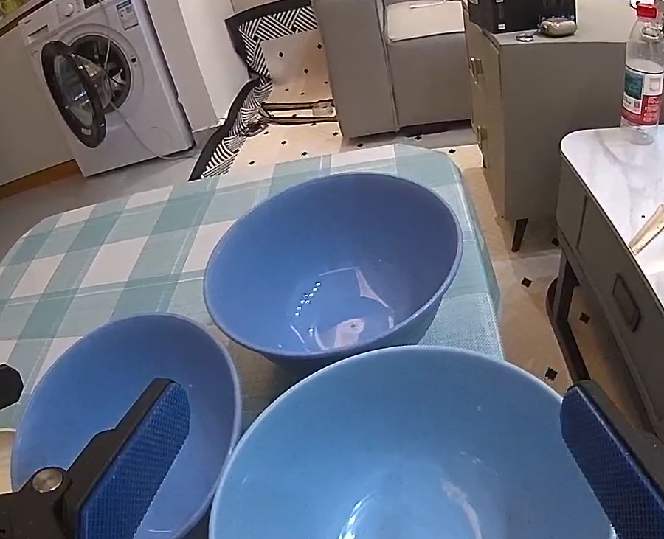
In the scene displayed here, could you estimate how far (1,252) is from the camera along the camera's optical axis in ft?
5.433

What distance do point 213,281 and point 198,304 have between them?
12.4 centimetres

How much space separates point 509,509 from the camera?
194 mm

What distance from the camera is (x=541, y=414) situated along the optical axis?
7.08 inches

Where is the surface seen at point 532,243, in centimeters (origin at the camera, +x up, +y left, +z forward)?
(5.8, -45.5, 95.9)

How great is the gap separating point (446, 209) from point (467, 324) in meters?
0.090

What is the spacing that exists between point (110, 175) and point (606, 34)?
6.376ft

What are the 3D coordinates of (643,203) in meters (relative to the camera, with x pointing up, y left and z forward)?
(0.084, -0.401, 0.480)

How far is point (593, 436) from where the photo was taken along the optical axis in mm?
83

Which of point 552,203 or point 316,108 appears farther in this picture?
point 316,108

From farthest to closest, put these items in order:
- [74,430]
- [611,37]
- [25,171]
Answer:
1. [25,171]
2. [611,37]
3. [74,430]

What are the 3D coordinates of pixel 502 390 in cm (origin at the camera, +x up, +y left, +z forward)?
(-5.7, -7.8, 19.4)

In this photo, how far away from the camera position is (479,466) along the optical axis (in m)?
0.210

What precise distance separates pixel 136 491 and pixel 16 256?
2.253 ft

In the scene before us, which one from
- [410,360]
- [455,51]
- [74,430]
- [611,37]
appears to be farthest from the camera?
[455,51]

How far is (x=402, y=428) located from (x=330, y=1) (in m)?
1.220

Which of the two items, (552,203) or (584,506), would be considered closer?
(584,506)

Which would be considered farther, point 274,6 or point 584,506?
point 274,6

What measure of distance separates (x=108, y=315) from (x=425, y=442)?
350 mm

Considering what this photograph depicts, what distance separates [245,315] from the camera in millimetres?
297

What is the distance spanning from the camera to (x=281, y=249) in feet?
1.135

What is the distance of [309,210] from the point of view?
34.8 centimetres

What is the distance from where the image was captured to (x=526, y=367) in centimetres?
74.9
